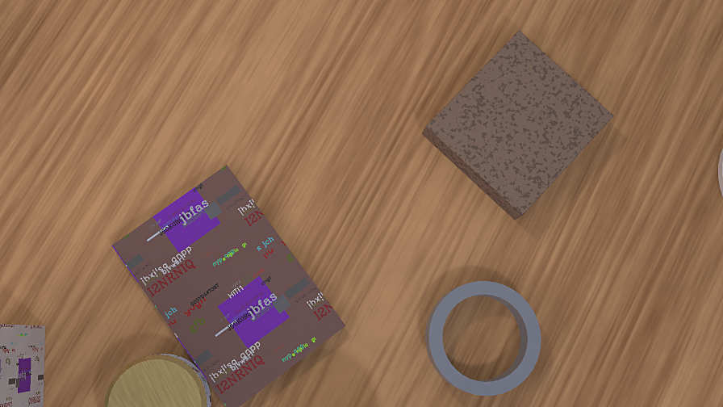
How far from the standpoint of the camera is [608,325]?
70.2 cm

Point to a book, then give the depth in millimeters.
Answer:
[228, 287], 675 millimeters

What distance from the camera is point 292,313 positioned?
0.675m

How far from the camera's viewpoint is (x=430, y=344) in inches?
26.21

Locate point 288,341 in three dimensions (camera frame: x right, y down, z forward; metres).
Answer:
(-0.064, 0.121, 0.670)

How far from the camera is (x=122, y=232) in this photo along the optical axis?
0.692m

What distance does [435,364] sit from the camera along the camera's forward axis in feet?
2.185

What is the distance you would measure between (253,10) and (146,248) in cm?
25.0

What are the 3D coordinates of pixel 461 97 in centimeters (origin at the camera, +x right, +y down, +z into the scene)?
(9.2, -9.8, 70.1)

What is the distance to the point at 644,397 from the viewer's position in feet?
2.270

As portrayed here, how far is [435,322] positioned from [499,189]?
0.133m

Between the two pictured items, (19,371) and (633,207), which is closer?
(19,371)

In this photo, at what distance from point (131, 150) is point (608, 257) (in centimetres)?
45.6

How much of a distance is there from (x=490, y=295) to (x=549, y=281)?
0.067m

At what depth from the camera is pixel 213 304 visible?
67.2cm

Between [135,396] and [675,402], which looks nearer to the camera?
[135,396]

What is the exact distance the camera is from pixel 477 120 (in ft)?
2.290

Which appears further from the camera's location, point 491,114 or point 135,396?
point 491,114

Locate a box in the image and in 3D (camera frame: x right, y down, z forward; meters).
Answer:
(517, 125), at (0.144, -0.072, 0.699)
